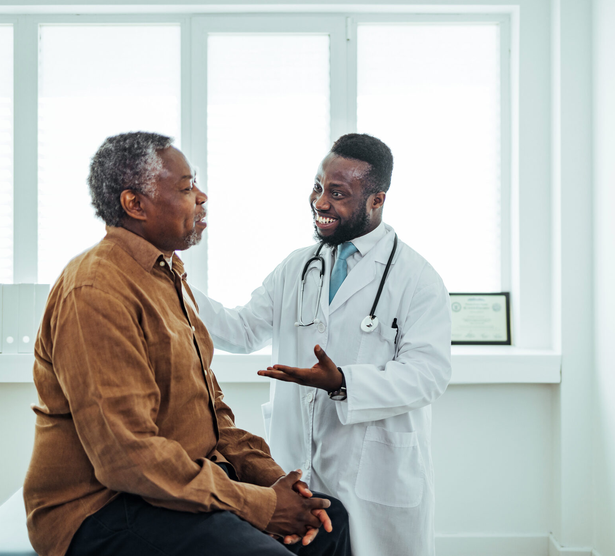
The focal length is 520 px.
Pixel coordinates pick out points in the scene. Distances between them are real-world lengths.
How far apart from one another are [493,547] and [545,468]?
0.45m

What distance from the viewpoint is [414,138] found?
2691 mm

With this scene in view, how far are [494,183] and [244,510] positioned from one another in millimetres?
2163

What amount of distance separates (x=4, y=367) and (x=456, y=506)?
7.27 ft

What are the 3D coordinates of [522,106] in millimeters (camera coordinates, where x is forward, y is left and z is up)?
(2526, -1043, 833)

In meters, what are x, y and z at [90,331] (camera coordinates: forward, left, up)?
(1.01, 0.42, -0.10)

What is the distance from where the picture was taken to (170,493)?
3.35 ft

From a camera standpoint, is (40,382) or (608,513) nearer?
(40,382)

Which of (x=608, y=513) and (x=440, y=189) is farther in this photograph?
(x=440, y=189)

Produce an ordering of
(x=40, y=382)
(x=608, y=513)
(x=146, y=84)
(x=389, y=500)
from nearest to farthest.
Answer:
(x=40, y=382) < (x=389, y=500) < (x=608, y=513) < (x=146, y=84)

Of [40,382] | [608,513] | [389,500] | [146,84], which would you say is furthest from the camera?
[146,84]

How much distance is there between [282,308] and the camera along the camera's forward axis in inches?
72.4

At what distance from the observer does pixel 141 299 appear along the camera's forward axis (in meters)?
1.12

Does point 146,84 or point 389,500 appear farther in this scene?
point 146,84

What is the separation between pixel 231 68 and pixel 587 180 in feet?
5.87

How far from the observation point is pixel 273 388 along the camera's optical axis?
185 centimetres

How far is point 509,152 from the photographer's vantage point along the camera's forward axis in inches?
105

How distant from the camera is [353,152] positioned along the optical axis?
1.72 metres

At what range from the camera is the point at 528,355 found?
2369mm

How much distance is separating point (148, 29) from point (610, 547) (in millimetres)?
3223

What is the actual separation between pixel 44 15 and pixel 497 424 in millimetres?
2995

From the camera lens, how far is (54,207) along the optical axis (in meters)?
2.64

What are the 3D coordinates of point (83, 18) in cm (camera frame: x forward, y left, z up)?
(258, 111, 129)
